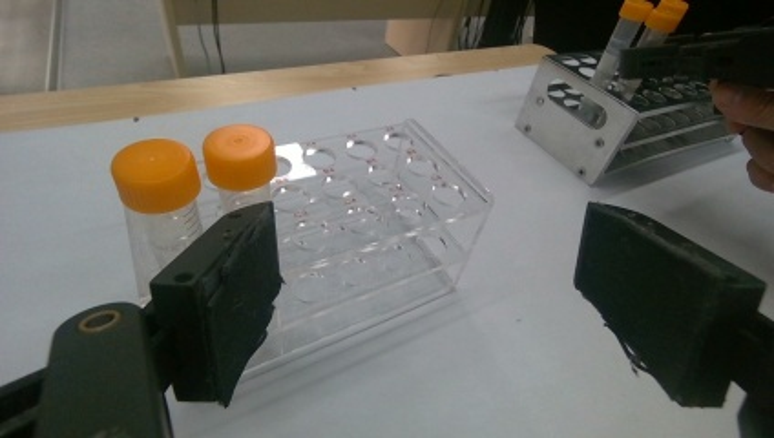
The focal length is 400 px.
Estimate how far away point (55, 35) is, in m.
1.845
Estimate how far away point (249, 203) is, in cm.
12.5
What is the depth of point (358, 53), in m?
2.179
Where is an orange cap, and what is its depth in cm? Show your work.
Location: (154, 170)
Edges: (147, 141), (164, 212)
Size in pixels = sqrt((164 - 147)^2 + (212 - 141)^2) = 73 px
Physical size: about 2.1 cm
Distance from the camera = focal length * physical size / size in pixels = 400 * 2.1 / 73 = 11.5 cm
